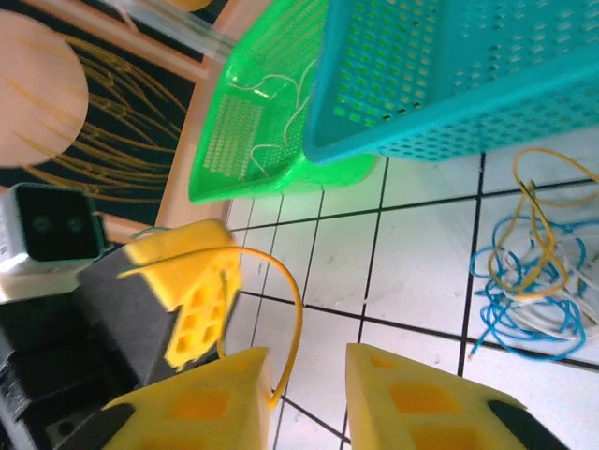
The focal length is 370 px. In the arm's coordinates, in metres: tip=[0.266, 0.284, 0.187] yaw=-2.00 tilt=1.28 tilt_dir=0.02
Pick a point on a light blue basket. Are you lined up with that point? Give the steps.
Light blue basket: pixel (429, 80)
Going straight down, the gripper lands: right of the picture
Offset right in the picture ≈ -0.019 m
Offset up in the picture ≈ 0.258 m
Picture right, in the arm's axes = (cos(yaw), sin(yaw)) = (cos(-2.00), sin(-2.00)) = (-0.416, -0.909)
Picture up, in the arm's axes = (-sin(yaw), cos(yaw)) = (0.909, -0.416)
Move = offset right · picture right + offset up · picture up = -0.019 · (-0.416, -0.909) + 0.258 · (0.909, -0.416) = (0.242, -0.090) m
Target = tip + move = (0.266, 0.284) + (0.242, -0.090) = (0.508, 0.194) m
Distance to move = √(0.242² + (-0.090)²) = 0.258 m
Lined up (within 0.02 m)? 0.258 ≥ 0.02, so no
